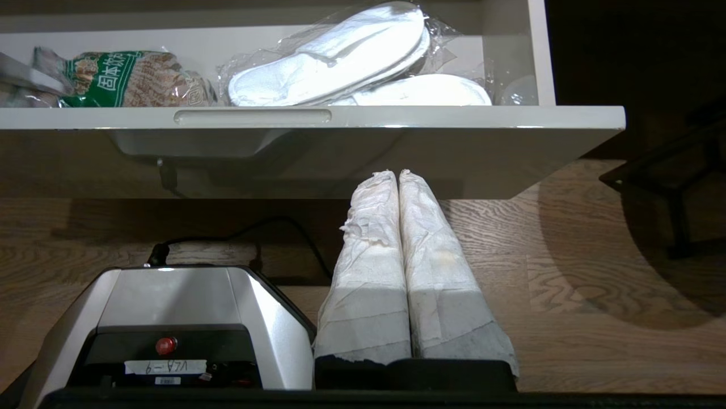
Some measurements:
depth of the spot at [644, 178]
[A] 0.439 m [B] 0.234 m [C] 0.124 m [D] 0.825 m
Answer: [D]
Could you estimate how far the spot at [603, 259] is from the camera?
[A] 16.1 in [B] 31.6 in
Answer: [B]
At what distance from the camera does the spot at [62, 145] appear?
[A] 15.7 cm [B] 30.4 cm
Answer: [B]
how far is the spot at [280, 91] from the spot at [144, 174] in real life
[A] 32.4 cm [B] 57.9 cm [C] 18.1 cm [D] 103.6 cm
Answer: [C]
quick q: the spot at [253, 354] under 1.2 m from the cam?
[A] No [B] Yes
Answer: [B]
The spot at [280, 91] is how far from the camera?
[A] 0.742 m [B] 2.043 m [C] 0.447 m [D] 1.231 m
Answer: [C]
